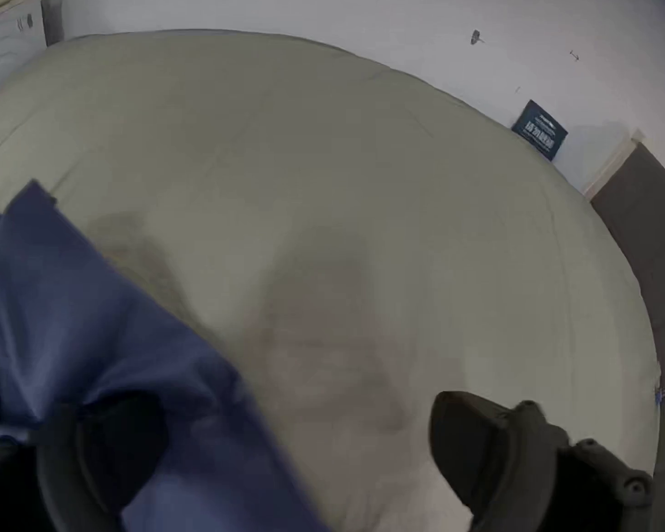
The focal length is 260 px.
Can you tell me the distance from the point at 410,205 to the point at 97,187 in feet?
0.71

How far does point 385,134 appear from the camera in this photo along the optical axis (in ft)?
0.77

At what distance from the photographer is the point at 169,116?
0.17 metres

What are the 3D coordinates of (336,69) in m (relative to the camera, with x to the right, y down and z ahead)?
(0.015, -0.322, 0.349)

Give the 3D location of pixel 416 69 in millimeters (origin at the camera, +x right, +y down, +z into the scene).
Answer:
(233, -505, 530)

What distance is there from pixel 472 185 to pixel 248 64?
0.33 meters

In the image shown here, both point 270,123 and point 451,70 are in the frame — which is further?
point 451,70

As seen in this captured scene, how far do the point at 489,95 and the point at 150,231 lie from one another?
804 millimetres

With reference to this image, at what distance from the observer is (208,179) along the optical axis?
0.14 m

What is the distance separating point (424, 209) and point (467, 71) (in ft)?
2.06

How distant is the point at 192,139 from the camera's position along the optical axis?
15.6cm

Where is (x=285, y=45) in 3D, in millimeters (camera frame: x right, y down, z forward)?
(-82, -457, 403)

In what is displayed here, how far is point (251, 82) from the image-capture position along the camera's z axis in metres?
0.23

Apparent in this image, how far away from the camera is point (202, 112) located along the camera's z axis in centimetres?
17.8

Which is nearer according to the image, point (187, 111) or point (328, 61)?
point (187, 111)

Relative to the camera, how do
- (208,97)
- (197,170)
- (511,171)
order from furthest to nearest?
(511,171)
(208,97)
(197,170)

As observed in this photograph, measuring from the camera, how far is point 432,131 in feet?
0.94

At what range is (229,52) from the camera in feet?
1.00

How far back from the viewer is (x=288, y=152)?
6.87 inches

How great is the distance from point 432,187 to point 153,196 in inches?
8.21

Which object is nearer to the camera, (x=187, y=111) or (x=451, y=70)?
(x=187, y=111)

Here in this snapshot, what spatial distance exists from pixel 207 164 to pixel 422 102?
382 mm

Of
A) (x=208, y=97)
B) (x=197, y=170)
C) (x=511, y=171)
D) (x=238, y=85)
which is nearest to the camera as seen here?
(x=197, y=170)
